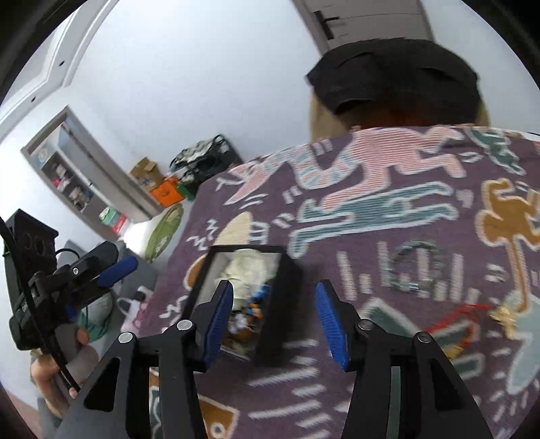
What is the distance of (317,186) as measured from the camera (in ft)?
1.028

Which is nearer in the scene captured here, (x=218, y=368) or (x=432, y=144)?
(x=218, y=368)

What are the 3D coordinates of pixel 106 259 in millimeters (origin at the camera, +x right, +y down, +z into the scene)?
(-124, 20, 117)

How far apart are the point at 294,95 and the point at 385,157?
1359mm

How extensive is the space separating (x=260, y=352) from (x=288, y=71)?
5.204ft

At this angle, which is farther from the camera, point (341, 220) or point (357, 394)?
point (341, 220)

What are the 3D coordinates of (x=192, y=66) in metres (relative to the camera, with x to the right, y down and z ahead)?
(-0.629, -1.288, 1.136)

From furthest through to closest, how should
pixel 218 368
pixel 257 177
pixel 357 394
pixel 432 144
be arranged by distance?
pixel 257 177, pixel 432 144, pixel 218 368, pixel 357 394

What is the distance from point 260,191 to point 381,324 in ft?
0.969

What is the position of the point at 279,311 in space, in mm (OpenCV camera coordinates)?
(6, 73, 183)

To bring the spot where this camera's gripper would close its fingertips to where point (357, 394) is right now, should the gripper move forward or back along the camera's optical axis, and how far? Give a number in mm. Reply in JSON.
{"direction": "back", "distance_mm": 85}

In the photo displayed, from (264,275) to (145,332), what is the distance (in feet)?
0.826

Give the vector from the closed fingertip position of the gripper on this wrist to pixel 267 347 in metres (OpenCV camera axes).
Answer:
(-0.006, 0.064, 0.034)

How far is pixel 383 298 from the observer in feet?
0.579

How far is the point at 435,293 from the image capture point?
0.491ft

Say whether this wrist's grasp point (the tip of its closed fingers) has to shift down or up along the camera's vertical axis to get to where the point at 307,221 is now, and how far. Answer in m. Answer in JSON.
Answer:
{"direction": "up", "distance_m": 0.052}

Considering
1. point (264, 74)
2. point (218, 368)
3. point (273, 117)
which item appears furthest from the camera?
point (273, 117)

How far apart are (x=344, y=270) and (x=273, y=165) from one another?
0.251 m

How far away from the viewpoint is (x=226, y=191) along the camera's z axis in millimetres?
422

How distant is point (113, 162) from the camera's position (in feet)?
6.145

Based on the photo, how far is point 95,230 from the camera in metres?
2.426

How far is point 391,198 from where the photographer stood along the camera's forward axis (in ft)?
0.778

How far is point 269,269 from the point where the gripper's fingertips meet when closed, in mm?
94

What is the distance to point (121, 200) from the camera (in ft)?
7.729

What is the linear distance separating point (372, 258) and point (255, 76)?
5.085ft

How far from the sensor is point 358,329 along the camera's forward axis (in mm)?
73

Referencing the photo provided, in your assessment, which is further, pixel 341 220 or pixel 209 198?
pixel 209 198
